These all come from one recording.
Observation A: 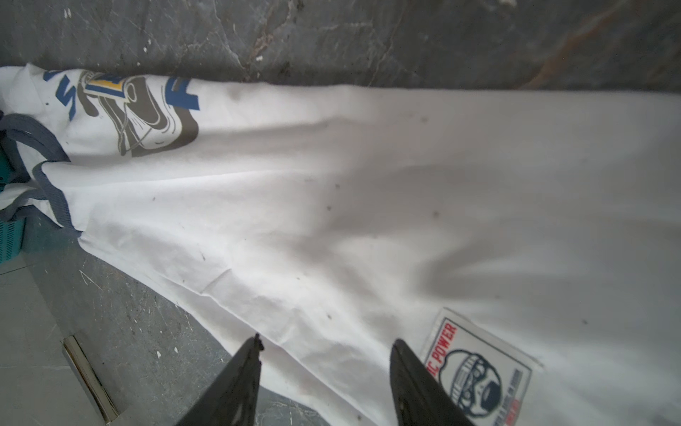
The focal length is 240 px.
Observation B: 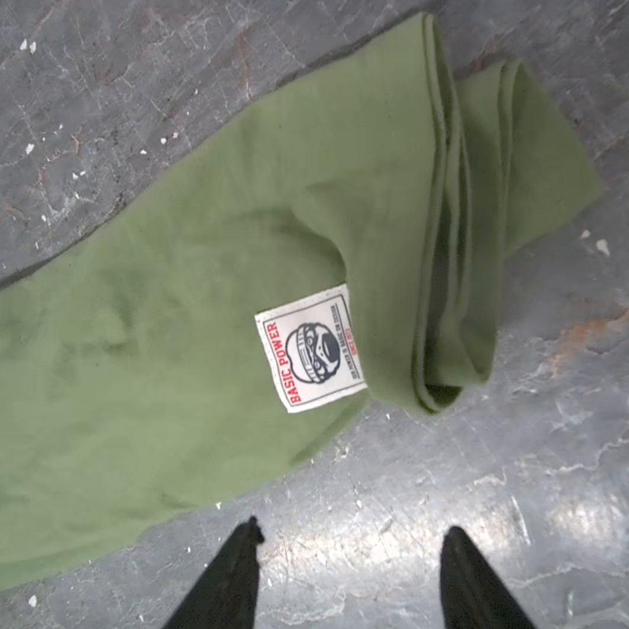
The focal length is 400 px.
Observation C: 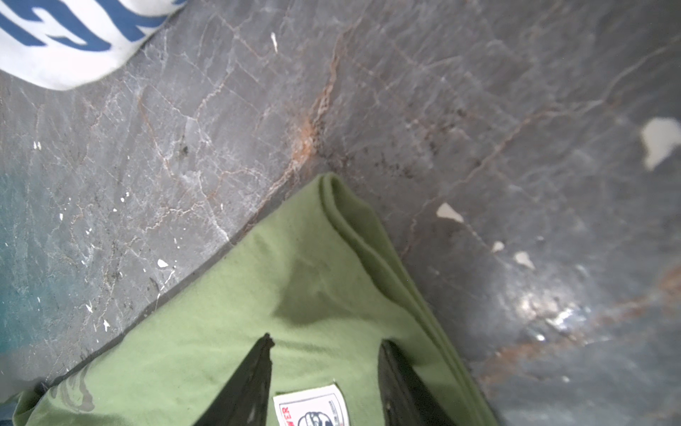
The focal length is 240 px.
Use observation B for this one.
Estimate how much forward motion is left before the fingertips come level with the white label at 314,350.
about 7.0 centimeters

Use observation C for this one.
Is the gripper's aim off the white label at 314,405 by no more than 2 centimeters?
nope

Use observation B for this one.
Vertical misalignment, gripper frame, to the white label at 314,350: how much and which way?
up 0.7 centimeters

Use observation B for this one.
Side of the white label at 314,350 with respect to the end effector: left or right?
left

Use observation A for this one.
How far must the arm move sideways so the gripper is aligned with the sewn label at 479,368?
right 6.5 centimeters

